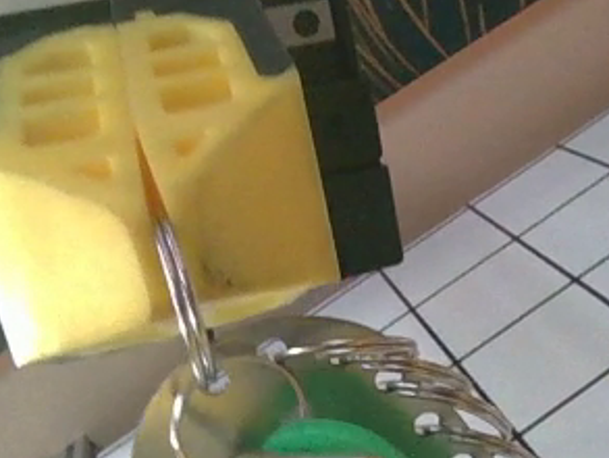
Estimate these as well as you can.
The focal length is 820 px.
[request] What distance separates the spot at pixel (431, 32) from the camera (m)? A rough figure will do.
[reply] about 0.75 m
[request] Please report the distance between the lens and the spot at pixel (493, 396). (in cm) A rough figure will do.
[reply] about 50 cm
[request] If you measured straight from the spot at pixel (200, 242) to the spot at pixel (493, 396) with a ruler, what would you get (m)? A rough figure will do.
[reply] about 0.43 m
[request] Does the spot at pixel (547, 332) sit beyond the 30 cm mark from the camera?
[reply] yep
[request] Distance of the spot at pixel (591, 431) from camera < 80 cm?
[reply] yep
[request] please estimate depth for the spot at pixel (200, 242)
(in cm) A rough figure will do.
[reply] about 10 cm
